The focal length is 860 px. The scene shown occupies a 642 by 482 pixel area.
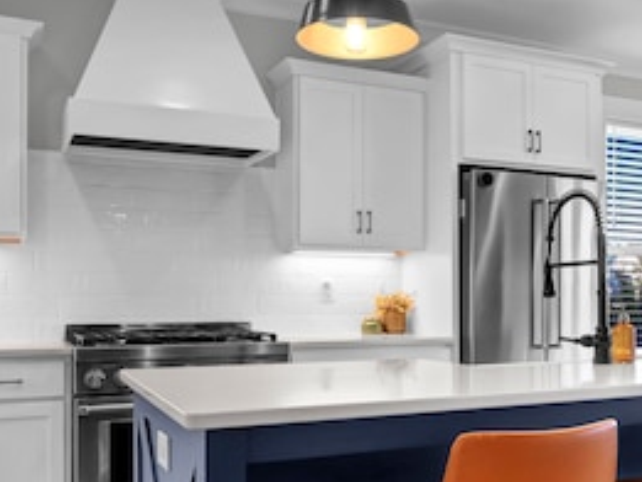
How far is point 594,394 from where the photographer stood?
2.02 meters

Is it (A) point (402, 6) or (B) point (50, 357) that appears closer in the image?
(A) point (402, 6)

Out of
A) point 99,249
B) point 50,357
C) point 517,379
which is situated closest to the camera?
point 517,379

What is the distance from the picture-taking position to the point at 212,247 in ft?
15.5

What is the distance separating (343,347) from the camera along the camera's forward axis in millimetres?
4314

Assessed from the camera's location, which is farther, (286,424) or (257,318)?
(257,318)

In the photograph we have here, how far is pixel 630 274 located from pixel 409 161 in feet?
6.91

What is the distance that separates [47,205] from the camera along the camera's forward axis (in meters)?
4.44

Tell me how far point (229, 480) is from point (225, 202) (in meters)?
3.12

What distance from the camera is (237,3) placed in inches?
192

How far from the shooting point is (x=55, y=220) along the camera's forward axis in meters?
4.45

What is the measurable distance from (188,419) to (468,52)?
3.46 meters

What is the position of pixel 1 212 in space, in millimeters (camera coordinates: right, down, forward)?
(-1412, -115, 4061)

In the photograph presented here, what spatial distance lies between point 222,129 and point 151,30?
59 cm

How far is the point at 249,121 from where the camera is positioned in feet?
14.0

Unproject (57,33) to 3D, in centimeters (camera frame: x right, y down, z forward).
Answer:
(-128, -102, 454)

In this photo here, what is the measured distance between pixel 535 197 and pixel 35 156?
2589 mm

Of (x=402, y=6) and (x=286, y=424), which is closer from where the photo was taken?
(x=286, y=424)

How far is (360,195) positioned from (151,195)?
1.09 m

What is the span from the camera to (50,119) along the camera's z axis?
451 cm

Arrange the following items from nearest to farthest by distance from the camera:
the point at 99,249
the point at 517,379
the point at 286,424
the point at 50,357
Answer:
1. the point at 286,424
2. the point at 517,379
3. the point at 50,357
4. the point at 99,249

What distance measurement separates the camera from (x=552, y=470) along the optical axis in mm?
1680

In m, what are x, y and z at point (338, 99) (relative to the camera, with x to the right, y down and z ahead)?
(0.11, -0.75, 4.70)
